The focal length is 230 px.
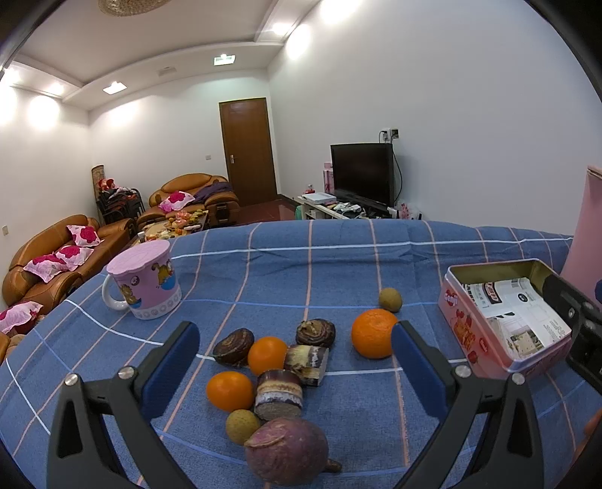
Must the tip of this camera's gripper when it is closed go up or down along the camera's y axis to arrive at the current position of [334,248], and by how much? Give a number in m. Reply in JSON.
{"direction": "up", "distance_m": 0.046}

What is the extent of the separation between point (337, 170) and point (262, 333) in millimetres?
1990

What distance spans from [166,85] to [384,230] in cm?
472.5

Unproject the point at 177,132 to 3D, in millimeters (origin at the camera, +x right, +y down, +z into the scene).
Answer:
(-2099, -2238, 3314)

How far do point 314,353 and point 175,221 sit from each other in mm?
2050

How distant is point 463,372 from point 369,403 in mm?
112

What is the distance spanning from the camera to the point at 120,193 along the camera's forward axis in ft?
9.53

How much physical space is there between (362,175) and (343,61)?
1.21 meters

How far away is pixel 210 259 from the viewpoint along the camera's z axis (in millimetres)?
350

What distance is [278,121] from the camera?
11.738 feet

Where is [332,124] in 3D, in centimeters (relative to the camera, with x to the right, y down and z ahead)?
(39.7, -139.4, 211.8)

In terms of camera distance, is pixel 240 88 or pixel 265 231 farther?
pixel 240 88

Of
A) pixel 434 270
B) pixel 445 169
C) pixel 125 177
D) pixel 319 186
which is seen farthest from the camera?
pixel 125 177

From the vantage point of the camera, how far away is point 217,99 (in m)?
3.35

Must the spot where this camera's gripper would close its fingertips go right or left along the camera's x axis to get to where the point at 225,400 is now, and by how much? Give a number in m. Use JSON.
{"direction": "left", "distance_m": 0.050}

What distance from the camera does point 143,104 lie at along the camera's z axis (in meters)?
2.83

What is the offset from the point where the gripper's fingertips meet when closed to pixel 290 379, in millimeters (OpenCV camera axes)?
(-2, 54, 20)

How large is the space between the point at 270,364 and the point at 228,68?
4.77 metres

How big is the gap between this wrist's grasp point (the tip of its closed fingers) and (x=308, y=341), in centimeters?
7.8

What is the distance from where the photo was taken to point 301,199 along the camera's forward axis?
2.36 metres

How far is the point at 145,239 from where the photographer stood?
59.73 inches

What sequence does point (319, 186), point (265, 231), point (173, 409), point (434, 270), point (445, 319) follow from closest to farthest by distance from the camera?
point (173, 409)
point (445, 319)
point (434, 270)
point (265, 231)
point (319, 186)

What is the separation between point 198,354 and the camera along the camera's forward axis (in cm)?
20.5

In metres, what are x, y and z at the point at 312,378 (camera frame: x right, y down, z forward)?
(0.014, 0.092, 0.157)

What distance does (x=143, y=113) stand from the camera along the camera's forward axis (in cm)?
290.7

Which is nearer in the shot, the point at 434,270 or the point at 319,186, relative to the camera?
the point at 434,270
